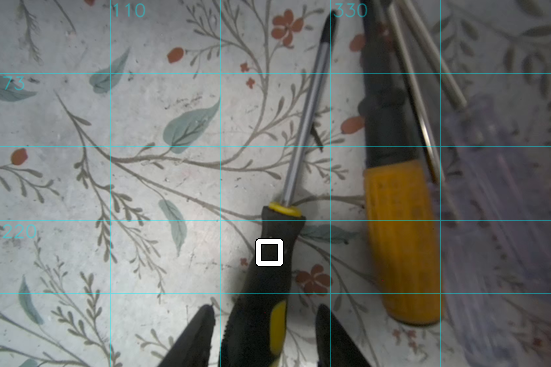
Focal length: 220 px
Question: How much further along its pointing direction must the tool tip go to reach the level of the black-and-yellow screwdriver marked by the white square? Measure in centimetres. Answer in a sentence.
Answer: Counting only the direction the gripper points, the black-and-yellow screwdriver marked by the white square is ahead of the jaw tips by 0.7 cm.

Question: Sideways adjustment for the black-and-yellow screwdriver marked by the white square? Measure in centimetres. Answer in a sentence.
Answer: Compared with the fingertips, the black-and-yellow screwdriver marked by the white square sits off to the side by 0.3 cm to the right.

